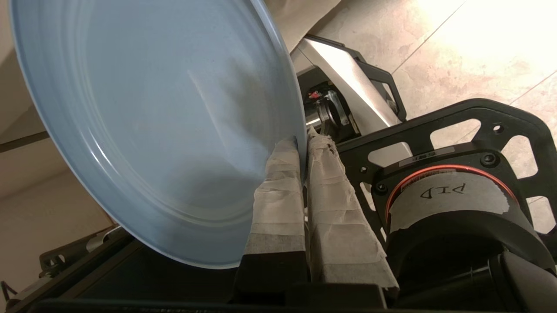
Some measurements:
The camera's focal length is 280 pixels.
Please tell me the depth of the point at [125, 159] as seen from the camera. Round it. about 21cm
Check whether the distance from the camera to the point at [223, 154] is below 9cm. no
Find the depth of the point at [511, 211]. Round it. about 18cm
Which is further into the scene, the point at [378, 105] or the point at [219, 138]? the point at [378, 105]
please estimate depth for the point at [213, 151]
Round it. about 20cm
